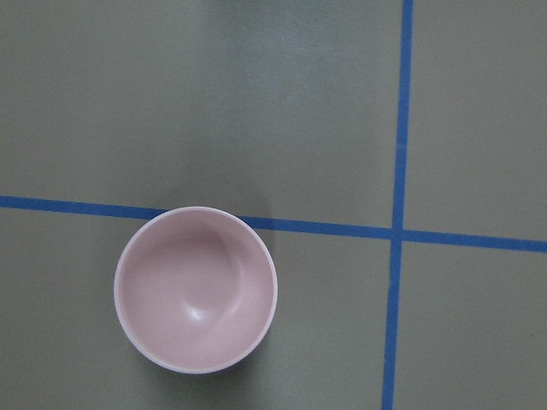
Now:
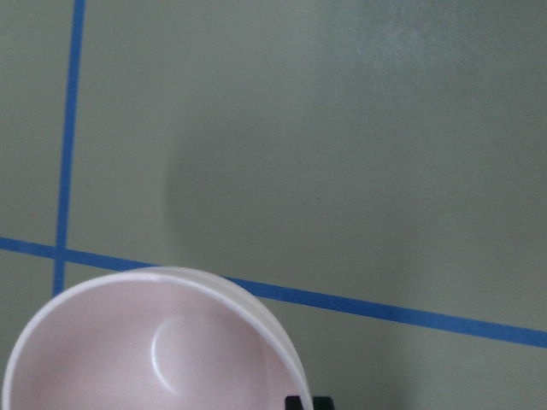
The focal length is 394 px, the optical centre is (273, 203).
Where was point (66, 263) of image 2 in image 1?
out of view
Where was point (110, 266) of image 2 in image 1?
out of view
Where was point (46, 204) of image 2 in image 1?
out of view
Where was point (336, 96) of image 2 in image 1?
[183, 55]
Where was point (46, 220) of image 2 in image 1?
out of view
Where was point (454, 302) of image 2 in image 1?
[272, 207]
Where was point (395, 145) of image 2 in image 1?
[227, 92]
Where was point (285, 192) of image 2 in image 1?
[144, 128]
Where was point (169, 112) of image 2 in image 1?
[43, 62]
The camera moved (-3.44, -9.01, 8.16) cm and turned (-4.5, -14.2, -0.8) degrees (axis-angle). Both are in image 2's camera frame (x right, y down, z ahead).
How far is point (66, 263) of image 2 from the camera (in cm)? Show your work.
Same point in image 1: out of view, so can't triangulate
Depth by eye ≈ 33.1 cm
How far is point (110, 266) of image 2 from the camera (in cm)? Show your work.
Same point in image 1: out of view, so can't triangulate
Depth by eye ≈ 32.1 cm
